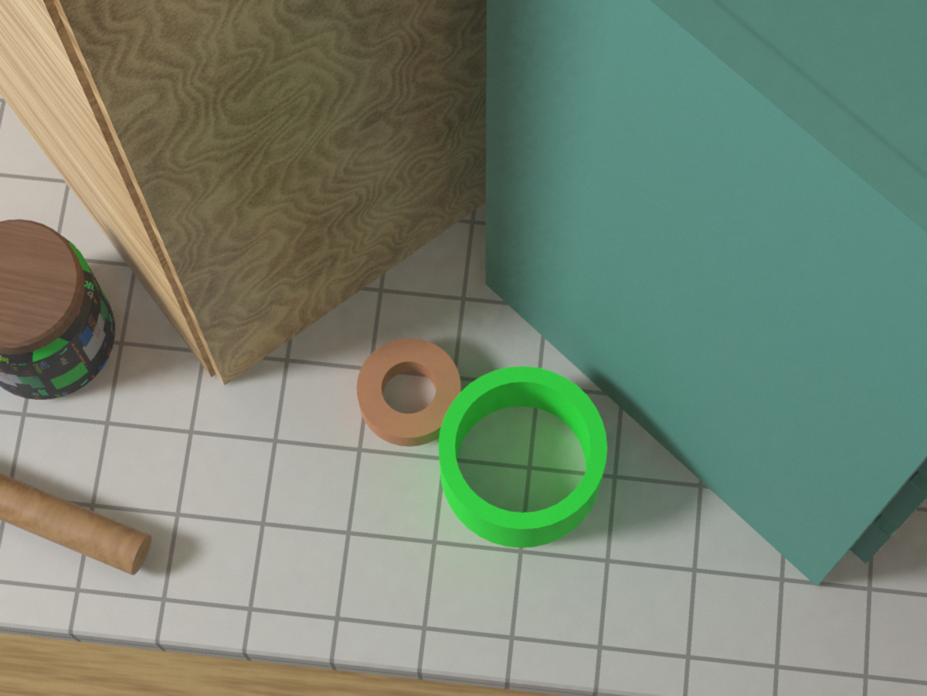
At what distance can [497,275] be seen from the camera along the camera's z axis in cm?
111.3

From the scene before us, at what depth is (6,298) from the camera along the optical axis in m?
1.04

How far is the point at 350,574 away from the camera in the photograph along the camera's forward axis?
1.09 m

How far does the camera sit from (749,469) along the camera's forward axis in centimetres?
102.0

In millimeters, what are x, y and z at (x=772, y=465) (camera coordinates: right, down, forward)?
(160, 61, 985)

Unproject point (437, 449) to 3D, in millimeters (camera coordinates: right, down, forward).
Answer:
(-15, 60, 1113)

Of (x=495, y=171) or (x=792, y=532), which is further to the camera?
(x=792, y=532)

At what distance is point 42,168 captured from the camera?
1173 mm

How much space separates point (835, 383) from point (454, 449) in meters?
0.29

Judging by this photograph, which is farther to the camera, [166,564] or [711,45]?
[166,564]

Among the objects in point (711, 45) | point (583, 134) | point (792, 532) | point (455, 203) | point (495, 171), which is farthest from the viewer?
point (455, 203)

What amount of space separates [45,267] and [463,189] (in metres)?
0.25

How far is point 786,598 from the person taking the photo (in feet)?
3.55

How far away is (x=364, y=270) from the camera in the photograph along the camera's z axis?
1.12 m

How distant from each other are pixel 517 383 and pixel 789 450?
0.618ft

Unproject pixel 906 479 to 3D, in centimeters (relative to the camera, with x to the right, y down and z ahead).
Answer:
(20.0, 5.9, 85.5)

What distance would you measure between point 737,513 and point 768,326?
27.5 cm

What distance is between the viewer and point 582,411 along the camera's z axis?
3.510ft

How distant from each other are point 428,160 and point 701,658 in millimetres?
319

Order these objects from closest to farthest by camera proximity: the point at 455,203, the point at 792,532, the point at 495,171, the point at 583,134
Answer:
the point at 583,134 → the point at 495,171 → the point at 792,532 → the point at 455,203

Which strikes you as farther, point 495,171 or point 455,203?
point 455,203

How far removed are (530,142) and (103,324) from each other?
0.32m

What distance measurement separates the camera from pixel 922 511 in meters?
1.10
